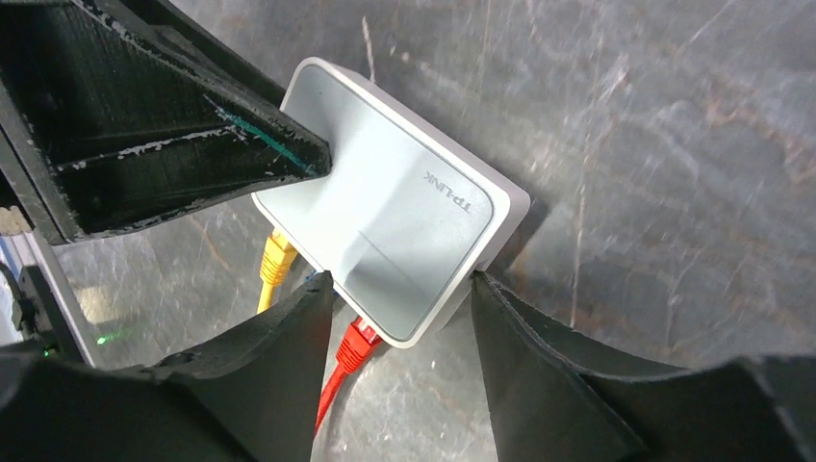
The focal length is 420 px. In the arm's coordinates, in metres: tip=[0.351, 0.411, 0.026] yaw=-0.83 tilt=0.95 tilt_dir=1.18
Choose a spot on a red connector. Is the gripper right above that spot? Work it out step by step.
Red connector: at (361, 342)
Spot straight below the gripper: (402, 280)
Gap right in the image ≈ -0.024 m
Gap up in the image ≈ -0.027 m
Image right, in the arm's axes = (cos(yaw), sin(yaw)) = (cos(-0.83), sin(-0.83)) = (0.675, -0.738)
Image up, in the arm's axes = (-sin(yaw), cos(yaw)) = (0.738, 0.675)
Move = gap right * image right + gap up * image up = -0.024 * (0.675, -0.738) + (-0.027) * (0.738, 0.675) = (-0.036, -0.001) m
Target = tip + move = (0.351, 0.411) + (-0.036, -0.001) = (0.315, 0.410) m
Distance to move = sqrt((-0.036)^2 + (-0.001)^2) = 0.036 m
Lined up (within 0.02 m)? 0.036 >= 0.02, so no
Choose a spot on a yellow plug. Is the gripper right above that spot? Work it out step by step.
Yellow plug: at (279, 250)
Spot straight below the gripper: (402, 280)
Gap right in the image ≈ -0.068 m
Gap up in the image ≈ 0.007 m
Image right, in the arm's axes = (cos(yaw), sin(yaw)) = (cos(-0.83), sin(-0.83)) = (0.675, -0.738)
Image up, in the arm's axes = (-sin(yaw), cos(yaw)) = (0.738, 0.675)
Move = gap right * image right + gap up * image up = -0.068 * (0.675, -0.738) + 0.007 * (0.738, 0.675) = (-0.041, 0.055) m
Target = tip + move = (0.351, 0.411) + (-0.041, 0.055) = (0.310, 0.466) m
Distance to move = sqrt((-0.041)^2 + 0.055^2) = 0.069 m
Lined up (within 0.02 m)? 0.069 >= 0.02, so no
